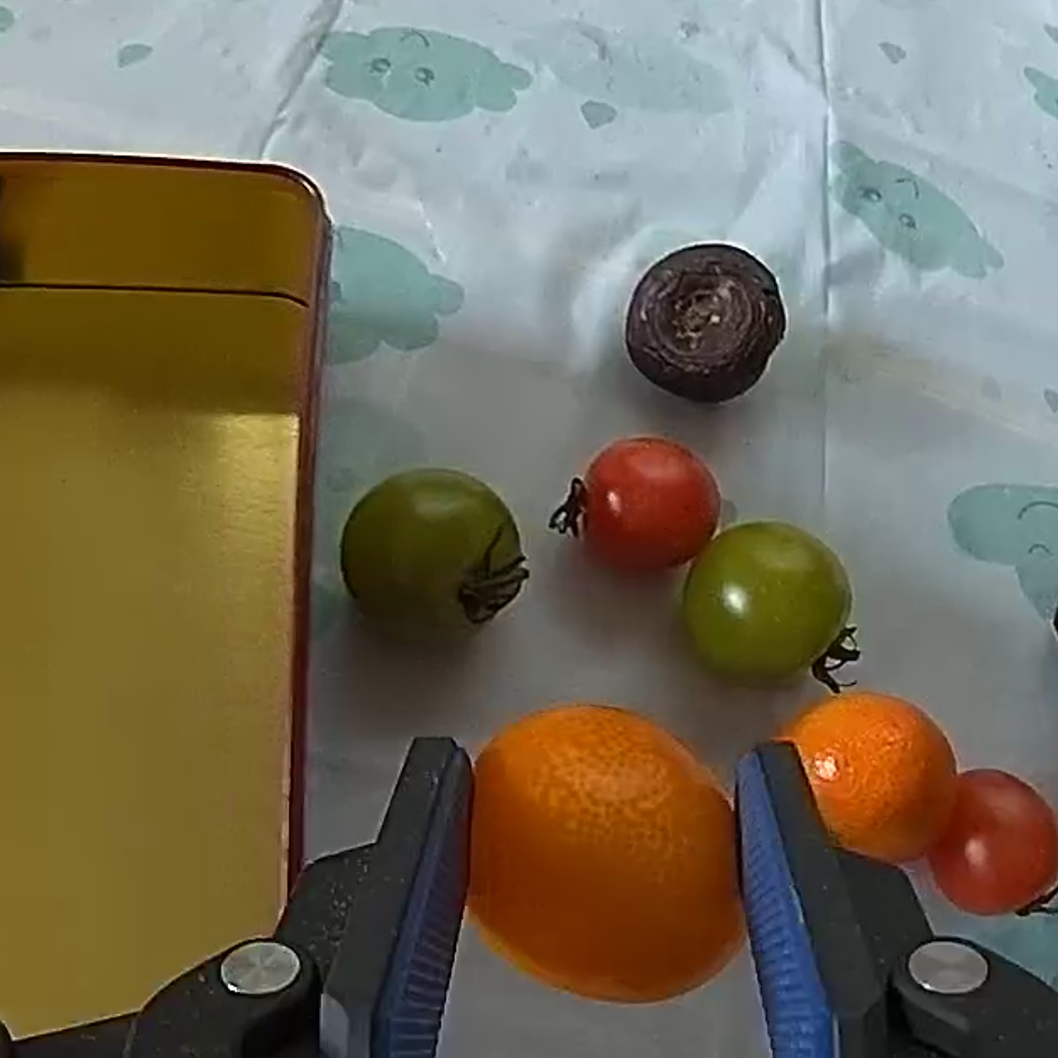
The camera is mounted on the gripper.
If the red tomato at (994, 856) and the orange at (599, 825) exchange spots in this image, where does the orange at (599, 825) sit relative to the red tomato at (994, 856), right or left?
Right.
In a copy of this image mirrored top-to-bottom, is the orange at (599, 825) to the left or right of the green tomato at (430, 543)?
Right.
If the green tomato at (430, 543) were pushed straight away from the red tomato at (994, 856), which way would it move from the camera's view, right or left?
Left.
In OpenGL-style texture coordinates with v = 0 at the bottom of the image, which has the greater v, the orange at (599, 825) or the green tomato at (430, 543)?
The green tomato.
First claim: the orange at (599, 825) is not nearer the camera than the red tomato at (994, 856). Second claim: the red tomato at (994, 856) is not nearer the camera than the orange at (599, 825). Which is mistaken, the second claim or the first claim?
The first claim.
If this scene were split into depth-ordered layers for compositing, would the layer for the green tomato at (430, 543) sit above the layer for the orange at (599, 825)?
No.
